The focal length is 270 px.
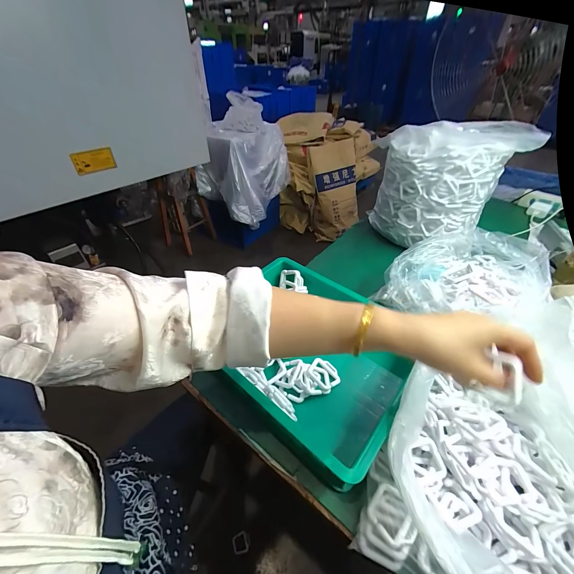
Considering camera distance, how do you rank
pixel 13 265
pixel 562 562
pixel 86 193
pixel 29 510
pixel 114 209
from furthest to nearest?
pixel 114 209 > pixel 86 193 > pixel 562 562 > pixel 13 265 > pixel 29 510

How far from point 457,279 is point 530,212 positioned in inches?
28.67

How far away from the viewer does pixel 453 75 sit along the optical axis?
4.343 ft

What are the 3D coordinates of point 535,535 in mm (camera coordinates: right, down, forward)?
(258, 257, 281)

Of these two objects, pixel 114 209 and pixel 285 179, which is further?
pixel 285 179

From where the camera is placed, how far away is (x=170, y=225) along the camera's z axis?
236.2 centimetres

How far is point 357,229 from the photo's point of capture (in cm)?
89.6

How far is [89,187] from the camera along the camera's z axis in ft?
3.61

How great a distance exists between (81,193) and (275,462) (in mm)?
1256

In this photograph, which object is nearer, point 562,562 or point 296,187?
point 562,562

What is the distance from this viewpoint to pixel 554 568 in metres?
0.27

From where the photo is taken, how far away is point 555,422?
319mm

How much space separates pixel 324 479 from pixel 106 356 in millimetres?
312

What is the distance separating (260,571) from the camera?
84.8cm

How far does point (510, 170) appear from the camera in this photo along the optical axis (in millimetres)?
2086

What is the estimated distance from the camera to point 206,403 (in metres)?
0.45

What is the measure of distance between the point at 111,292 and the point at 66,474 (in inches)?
5.13

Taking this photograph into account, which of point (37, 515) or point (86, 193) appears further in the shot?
point (86, 193)

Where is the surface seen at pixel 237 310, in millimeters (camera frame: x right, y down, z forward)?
(-50, 24, 276)

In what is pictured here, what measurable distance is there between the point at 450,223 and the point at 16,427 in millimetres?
806

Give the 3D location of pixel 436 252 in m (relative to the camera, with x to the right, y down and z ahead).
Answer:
(0.312, -0.073, 0.563)

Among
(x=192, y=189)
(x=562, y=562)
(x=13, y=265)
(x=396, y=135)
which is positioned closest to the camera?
(x=13, y=265)

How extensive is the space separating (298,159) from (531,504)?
8.256 feet
